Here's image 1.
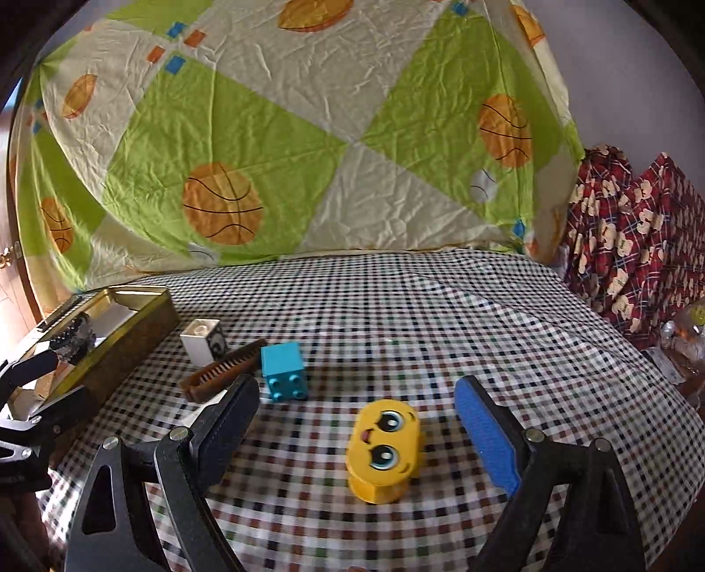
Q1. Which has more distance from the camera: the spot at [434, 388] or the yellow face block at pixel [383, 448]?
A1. spot at [434, 388]

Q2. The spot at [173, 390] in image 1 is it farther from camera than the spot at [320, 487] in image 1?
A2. yes

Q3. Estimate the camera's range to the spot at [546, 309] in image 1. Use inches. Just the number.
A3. 12.2

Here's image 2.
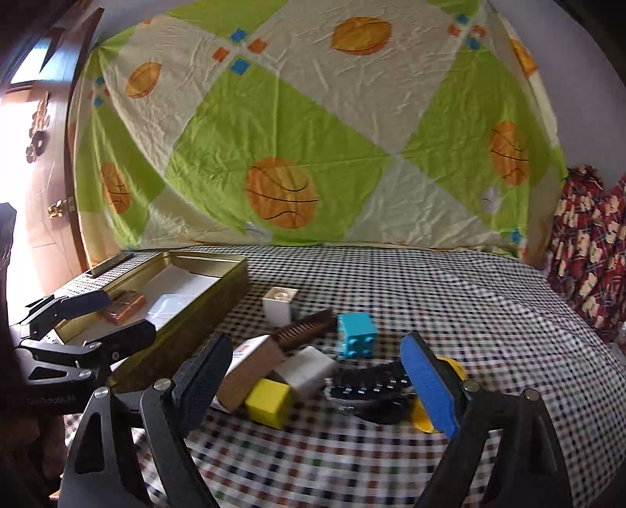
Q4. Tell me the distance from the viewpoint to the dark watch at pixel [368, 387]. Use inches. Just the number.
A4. 6.1

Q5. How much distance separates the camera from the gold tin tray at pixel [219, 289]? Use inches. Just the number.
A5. 11.4

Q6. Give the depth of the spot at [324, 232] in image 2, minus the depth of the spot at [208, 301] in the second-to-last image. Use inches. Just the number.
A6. 5.7

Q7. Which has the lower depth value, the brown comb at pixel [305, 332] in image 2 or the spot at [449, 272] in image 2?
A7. brown comb at pixel [305, 332] in image 2

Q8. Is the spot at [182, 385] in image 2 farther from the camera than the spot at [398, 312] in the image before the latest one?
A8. no

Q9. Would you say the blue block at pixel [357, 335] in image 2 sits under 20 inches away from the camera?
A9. yes

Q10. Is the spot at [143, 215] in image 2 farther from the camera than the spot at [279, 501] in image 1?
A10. yes

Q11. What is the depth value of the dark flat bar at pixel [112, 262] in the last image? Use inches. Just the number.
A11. 19.5

